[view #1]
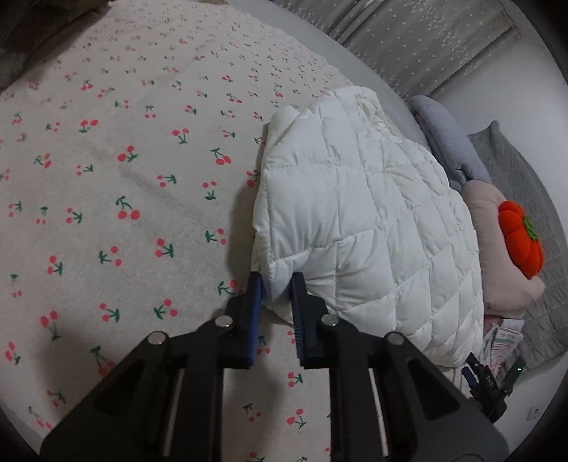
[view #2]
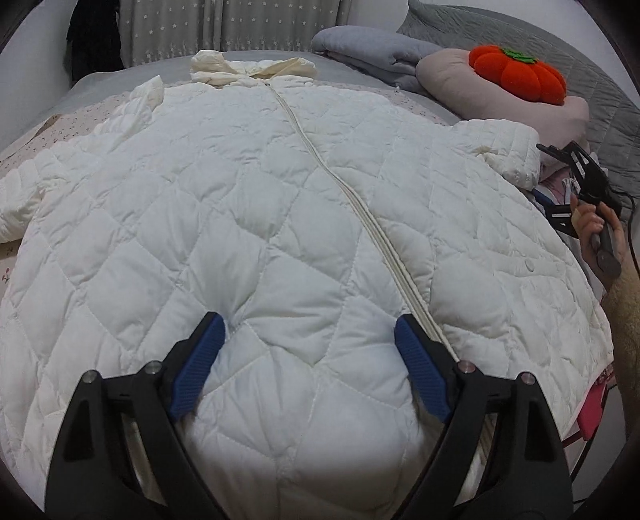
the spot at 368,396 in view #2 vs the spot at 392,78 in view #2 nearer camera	the spot at 368,396 in view #2
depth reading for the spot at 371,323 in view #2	104 millimeters
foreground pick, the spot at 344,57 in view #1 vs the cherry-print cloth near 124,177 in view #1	the cherry-print cloth near 124,177 in view #1
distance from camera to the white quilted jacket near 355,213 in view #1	137 millimeters
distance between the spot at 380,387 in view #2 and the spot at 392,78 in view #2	930 millimeters
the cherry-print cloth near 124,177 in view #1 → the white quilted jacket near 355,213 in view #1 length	147 millimeters
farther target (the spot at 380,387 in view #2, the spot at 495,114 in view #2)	the spot at 495,114 in view #2
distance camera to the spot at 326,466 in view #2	67 millimeters
